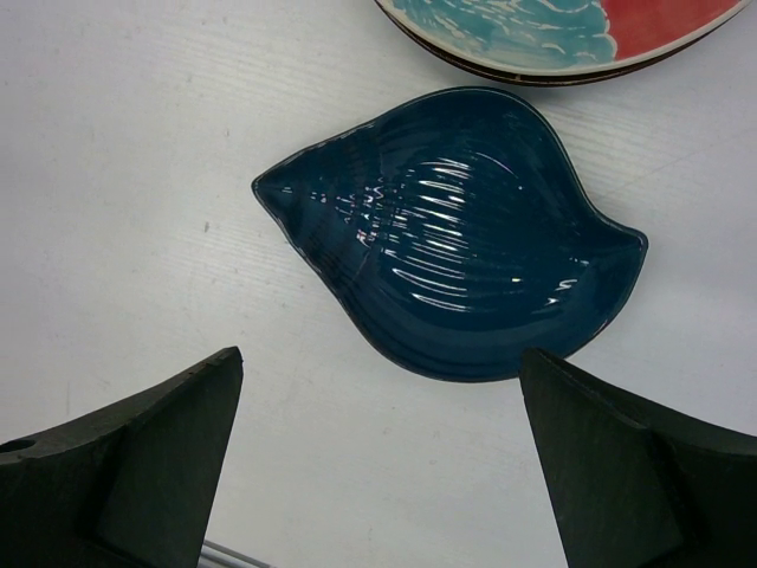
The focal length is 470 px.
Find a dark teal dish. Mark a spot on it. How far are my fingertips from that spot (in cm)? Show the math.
Where the fingertips would meet: at (378, 360), depth ≈ 14.9 cm
Dark teal dish: at (445, 219), depth ≈ 25.9 cm
Forward = object depth - fingertip depth = 25.9 - 14.9 = 11.0 cm
Right of the fingertips ≈ 3.6 cm
Down from the fingertips ≈ -6.1 cm
Distance = √(forward² + right² + down²) = √(11.0² + 3.6² + (-6.1)²) = 13.1 cm
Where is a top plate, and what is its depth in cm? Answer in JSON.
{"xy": [537, 38], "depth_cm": 20.1}
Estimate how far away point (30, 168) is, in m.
0.34
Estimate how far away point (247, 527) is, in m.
0.38
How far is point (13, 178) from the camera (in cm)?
34.2
